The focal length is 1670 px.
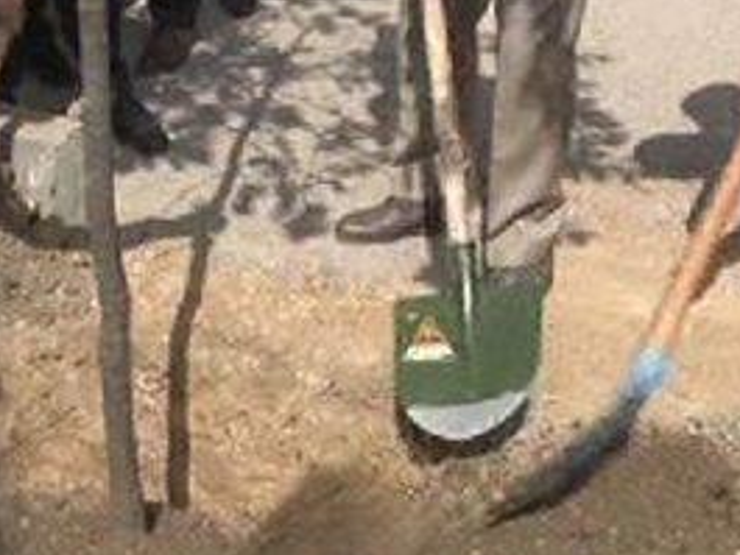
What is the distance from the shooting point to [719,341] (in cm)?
486

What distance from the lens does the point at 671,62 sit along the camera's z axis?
6.63m

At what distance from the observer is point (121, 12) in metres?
6.33

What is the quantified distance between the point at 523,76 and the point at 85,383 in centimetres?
152

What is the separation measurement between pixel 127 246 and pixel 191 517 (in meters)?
1.02

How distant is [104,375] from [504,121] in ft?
4.88

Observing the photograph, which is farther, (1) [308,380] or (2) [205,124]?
(2) [205,124]

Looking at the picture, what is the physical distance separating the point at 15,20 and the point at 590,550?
7.54 ft

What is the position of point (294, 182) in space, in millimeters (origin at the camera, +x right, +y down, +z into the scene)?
(-251, -314, 5532)

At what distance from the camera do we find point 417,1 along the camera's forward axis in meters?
5.12

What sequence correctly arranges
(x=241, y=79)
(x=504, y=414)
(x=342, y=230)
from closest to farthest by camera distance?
(x=504, y=414) < (x=342, y=230) < (x=241, y=79)

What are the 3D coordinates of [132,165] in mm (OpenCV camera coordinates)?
(-786, -369, 5505)

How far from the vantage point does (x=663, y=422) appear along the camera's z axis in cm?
439

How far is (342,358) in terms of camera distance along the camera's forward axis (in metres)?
4.75

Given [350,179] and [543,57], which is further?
[350,179]

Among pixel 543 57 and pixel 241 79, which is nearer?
pixel 543 57

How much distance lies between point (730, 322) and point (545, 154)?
2.45ft

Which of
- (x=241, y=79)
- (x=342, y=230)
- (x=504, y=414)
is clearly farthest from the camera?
(x=241, y=79)

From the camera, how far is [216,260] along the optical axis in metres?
5.06

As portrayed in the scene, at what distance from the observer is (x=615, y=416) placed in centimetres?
416

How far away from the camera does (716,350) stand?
4.82m

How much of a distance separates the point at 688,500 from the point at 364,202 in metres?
1.78

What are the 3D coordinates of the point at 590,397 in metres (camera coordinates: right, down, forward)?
(0.60, 0.33, 4.57)
